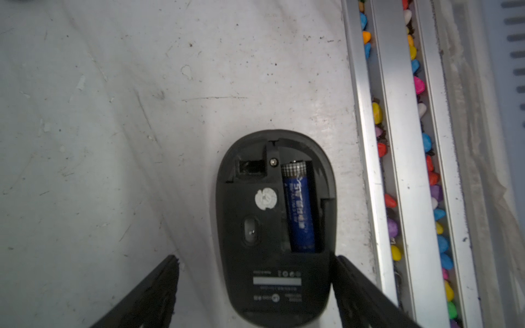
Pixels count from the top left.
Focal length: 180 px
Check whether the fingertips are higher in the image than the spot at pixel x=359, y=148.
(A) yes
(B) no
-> (B)
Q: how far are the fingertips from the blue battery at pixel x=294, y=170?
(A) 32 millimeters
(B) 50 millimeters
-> (B)
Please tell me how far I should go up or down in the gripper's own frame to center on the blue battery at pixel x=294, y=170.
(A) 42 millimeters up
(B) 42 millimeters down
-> (A)
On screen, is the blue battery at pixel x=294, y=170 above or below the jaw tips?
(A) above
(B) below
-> (A)
